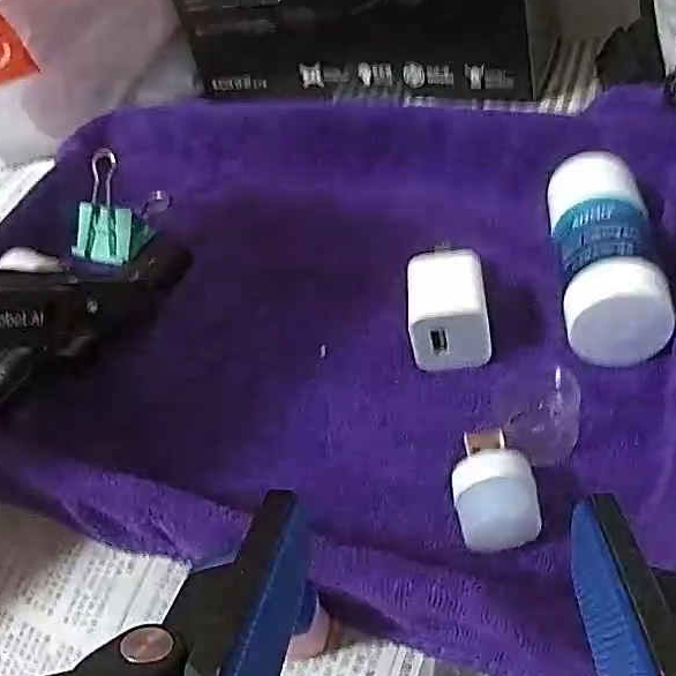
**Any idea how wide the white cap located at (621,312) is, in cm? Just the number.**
3.5

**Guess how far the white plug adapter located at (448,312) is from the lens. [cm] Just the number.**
23.0

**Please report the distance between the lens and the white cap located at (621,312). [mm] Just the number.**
218

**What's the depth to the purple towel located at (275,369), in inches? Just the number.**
10.2

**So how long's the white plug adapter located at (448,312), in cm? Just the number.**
4.1

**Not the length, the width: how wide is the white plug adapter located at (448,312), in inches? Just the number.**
1.0

